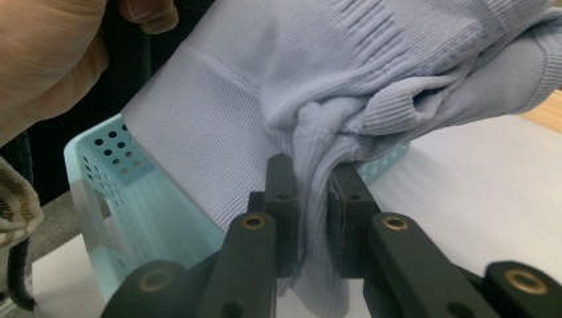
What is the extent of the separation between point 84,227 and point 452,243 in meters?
0.288

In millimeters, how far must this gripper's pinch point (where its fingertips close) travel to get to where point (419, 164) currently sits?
225

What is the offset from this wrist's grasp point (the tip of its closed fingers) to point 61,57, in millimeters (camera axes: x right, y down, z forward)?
(-104, -51, 12)

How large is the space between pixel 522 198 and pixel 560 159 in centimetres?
6.2

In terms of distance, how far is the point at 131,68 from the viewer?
174 millimetres

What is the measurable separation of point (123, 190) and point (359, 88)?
1.058 feet

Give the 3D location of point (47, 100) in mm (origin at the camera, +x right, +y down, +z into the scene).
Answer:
(-117, -29, 143)

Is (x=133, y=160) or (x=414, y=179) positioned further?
(x=133, y=160)

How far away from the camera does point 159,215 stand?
302 mm

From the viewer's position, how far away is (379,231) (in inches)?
2.52

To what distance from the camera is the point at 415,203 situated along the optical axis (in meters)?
0.268

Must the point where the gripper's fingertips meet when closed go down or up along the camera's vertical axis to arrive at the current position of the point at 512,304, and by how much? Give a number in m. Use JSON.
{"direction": "down", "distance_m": 0.018}

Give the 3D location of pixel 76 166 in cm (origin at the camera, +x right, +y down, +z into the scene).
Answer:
(-18.1, 0.7, 25.3)

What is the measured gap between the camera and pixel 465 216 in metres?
0.251

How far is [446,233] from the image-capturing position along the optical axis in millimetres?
245

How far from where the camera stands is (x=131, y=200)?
318 mm

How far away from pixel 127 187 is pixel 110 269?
0.172m

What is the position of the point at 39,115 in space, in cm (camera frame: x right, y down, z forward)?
(-12.4, -2.2, 14.6)

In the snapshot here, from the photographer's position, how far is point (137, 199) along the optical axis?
321 mm

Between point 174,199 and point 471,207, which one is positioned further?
point 174,199

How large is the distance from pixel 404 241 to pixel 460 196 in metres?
0.247

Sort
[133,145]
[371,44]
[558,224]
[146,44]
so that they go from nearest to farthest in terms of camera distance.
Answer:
[371,44], [146,44], [558,224], [133,145]

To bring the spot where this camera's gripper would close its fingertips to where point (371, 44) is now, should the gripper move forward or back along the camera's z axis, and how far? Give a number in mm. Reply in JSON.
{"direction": "back", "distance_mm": 33}

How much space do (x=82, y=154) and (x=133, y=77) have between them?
0.487 feet

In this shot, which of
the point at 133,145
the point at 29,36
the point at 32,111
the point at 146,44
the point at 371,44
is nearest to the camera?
the point at 371,44

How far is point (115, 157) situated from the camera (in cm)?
31.2

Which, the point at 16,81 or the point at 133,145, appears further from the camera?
the point at 133,145
